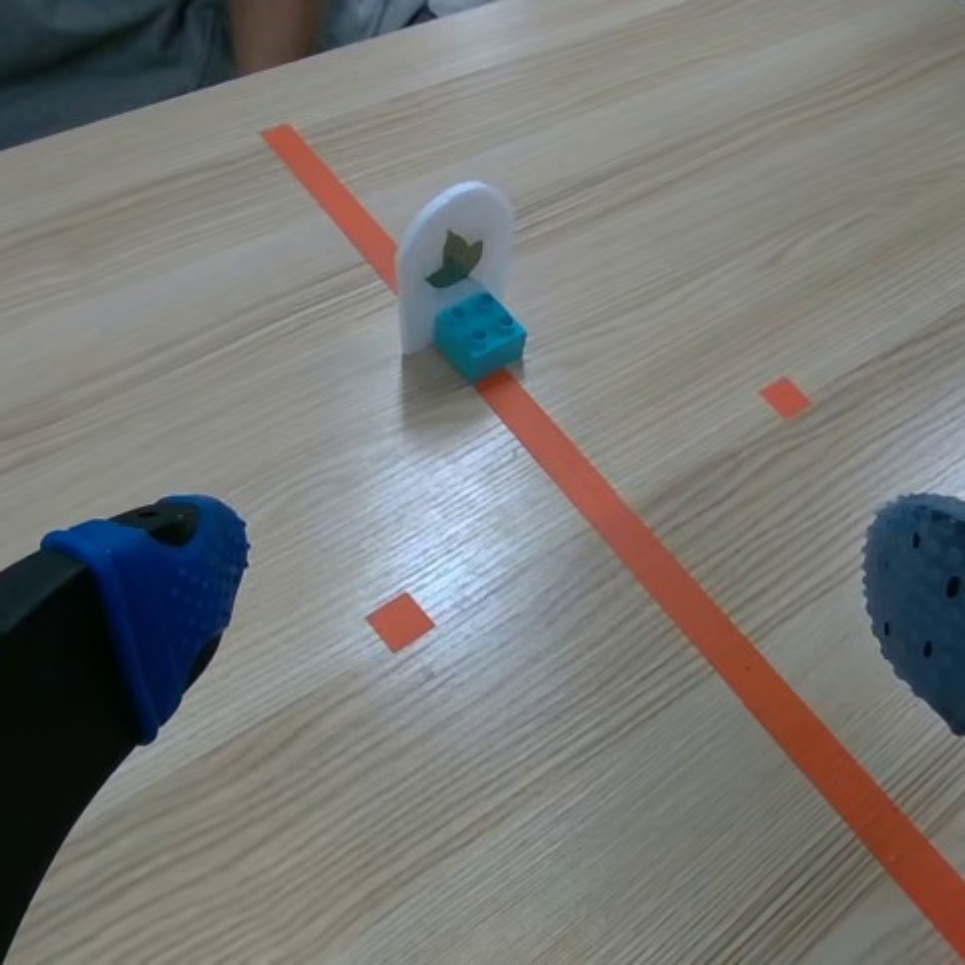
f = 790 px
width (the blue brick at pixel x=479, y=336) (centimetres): 4
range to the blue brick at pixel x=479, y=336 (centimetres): 36
